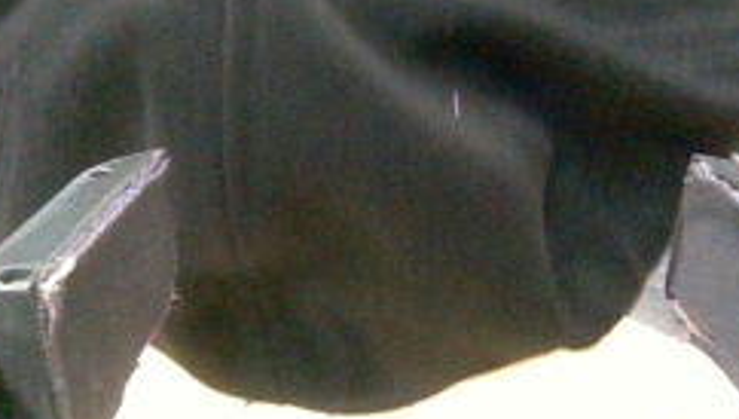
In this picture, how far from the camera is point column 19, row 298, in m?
0.063 m
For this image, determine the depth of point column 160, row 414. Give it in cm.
46.1 cm
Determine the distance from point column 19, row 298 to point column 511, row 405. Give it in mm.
458 mm
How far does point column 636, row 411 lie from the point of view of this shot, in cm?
48.1 cm
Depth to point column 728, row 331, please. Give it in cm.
8.7 cm
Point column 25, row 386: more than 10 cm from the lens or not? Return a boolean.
False
